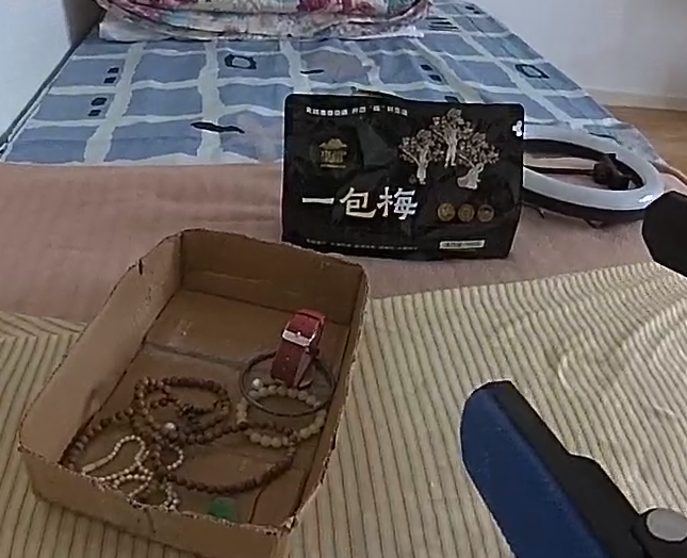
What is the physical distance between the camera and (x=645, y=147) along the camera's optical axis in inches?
37.87

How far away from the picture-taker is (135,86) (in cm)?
102.9

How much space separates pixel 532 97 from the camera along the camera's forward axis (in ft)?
3.708

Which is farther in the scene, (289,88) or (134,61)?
(134,61)

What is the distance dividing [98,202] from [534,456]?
2.159 ft

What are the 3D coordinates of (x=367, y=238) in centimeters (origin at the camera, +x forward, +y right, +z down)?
(63.8, 2.4, -3.9)

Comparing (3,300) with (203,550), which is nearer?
(203,550)

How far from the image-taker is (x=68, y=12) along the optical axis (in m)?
1.177

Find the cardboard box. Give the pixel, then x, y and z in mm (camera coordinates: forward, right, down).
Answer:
[78,377], at (411, -174, 69)

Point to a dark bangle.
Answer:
(285, 377)

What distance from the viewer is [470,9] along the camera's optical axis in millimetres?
1667

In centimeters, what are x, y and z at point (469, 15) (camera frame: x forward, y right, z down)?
(160.1, 35.3, -66.6)

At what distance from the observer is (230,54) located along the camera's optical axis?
1.191 meters

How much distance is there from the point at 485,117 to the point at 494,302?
0.173 meters

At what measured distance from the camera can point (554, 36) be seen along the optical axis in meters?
1.888

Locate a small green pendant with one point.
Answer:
[222,510]

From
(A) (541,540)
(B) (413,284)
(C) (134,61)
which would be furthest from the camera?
(C) (134,61)

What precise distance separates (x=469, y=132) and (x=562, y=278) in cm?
17.3

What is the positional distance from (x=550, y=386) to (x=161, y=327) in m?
0.320

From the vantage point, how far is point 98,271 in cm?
58.1
